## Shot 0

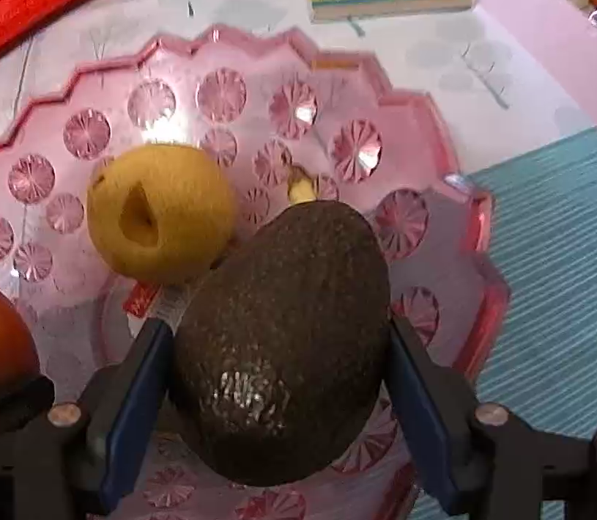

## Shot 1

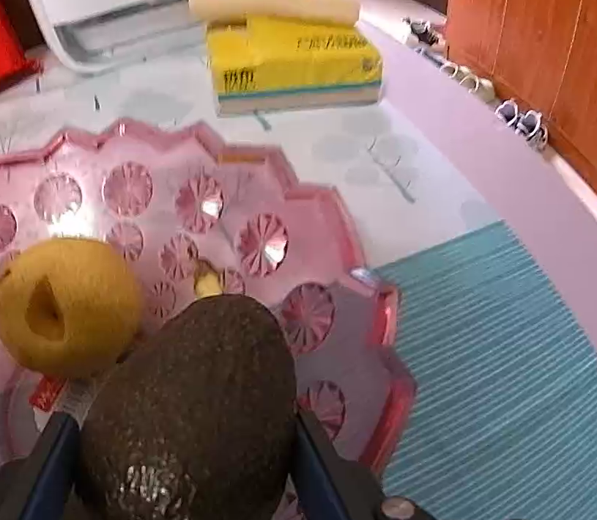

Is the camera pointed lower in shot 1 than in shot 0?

no

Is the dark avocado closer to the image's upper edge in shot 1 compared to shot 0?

no

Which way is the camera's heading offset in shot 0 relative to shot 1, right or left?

left

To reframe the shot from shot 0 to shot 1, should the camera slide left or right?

right

